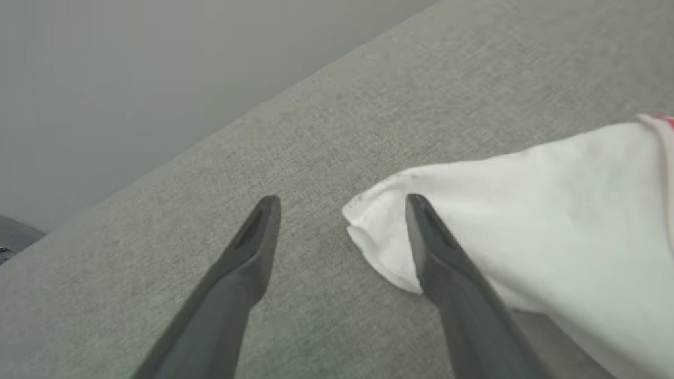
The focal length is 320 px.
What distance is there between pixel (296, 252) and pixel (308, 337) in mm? 31mm
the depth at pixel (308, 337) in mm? 107mm
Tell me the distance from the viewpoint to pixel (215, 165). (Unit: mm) 160mm
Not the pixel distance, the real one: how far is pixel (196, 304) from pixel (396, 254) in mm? 66mm
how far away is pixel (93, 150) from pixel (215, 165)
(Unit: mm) 283mm
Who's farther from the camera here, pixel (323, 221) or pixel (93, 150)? pixel (93, 150)
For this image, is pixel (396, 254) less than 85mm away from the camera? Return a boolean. false
